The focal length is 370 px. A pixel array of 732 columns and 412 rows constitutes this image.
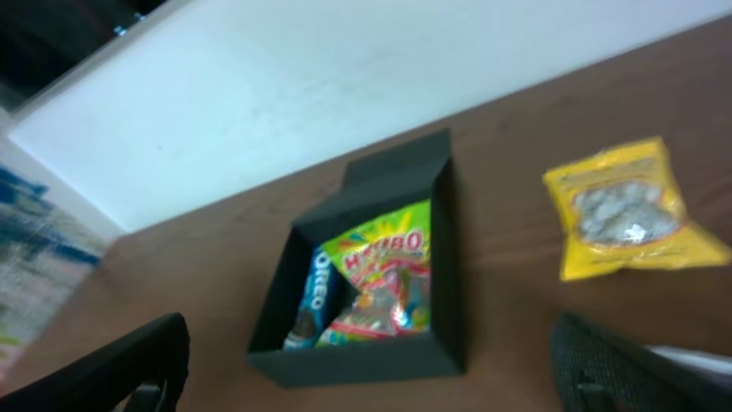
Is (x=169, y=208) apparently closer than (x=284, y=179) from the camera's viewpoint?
No

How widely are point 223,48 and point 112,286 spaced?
22.81 inches

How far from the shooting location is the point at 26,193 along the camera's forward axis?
867 mm

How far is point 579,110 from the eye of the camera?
1.643 ft

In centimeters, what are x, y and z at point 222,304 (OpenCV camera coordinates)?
(-21.7, 15.5, 57.2)

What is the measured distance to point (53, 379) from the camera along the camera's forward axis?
0.064m

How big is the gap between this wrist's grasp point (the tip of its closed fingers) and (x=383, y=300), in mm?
305

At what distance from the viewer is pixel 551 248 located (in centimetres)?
37.5

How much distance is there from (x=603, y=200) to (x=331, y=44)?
456 millimetres

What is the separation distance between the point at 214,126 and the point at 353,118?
0.943 ft

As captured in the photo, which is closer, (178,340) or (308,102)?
(178,340)

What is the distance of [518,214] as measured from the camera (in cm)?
42.6

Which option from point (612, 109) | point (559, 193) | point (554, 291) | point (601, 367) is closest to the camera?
point (601, 367)

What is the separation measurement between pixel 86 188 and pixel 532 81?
1033mm

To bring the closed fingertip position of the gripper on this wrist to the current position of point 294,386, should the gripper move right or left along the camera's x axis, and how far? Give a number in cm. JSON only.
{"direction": "left", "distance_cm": 7.3}

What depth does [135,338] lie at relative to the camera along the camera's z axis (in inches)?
3.13

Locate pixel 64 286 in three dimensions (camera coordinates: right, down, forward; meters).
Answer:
(-0.727, 0.201, 0.895)

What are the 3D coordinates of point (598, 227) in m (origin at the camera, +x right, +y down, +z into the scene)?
(0.213, 0.021, 0.333)

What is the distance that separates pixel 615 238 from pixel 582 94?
287 mm

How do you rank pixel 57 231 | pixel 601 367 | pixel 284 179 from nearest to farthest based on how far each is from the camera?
pixel 601 367
pixel 284 179
pixel 57 231

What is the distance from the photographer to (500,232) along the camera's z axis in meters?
0.421

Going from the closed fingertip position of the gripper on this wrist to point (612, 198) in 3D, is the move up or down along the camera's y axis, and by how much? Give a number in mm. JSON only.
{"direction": "up", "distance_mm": 40}

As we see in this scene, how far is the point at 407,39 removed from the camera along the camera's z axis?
58.0 cm

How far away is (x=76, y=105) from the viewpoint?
0.759m

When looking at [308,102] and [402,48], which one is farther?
[308,102]

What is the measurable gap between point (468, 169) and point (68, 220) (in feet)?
3.237

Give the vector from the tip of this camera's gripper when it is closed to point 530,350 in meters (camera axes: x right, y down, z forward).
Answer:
(0.144, 0.091, 0.223)
